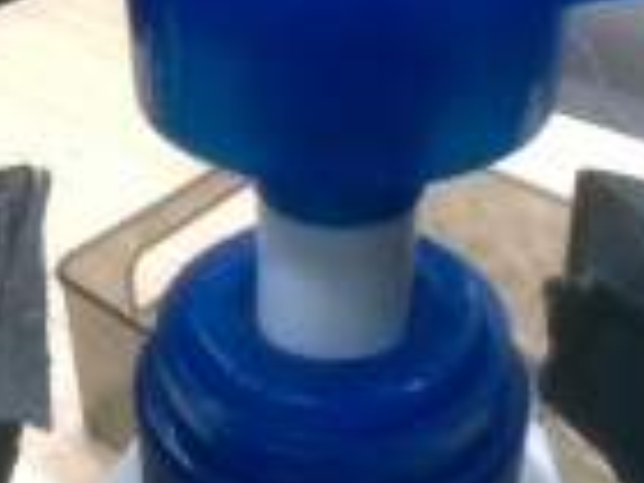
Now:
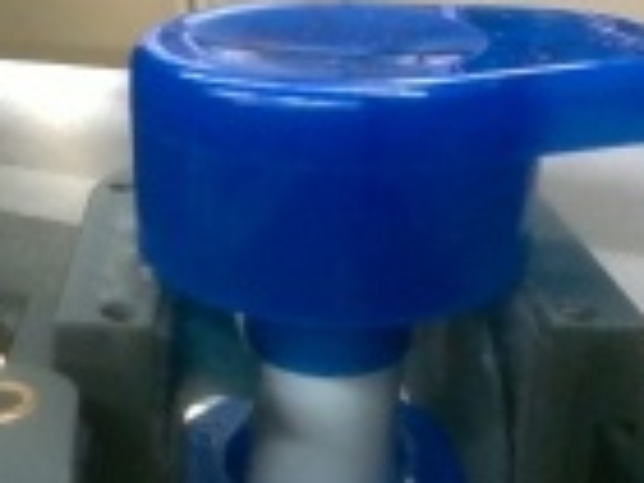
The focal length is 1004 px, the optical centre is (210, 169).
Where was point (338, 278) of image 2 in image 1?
on the gripper
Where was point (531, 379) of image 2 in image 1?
on the gripper
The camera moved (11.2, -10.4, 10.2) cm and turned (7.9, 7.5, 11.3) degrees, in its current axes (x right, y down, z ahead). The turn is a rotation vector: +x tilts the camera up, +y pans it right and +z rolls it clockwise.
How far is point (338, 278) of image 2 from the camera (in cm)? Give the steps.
In image 1: it moves with the camera, so can't triangulate
Estimated depth: about 7.0 cm
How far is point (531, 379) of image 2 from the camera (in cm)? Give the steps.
In image 1: it moves with the camera, so can't triangulate
Estimated depth: about 7.6 cm
